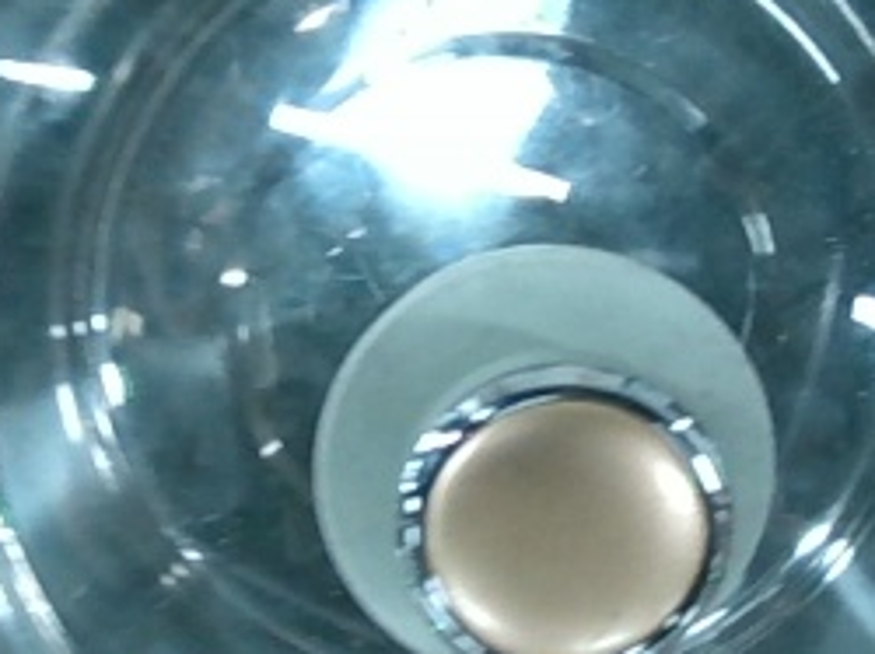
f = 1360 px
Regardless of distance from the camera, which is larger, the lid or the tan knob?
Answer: the lid
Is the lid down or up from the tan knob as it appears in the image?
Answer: up
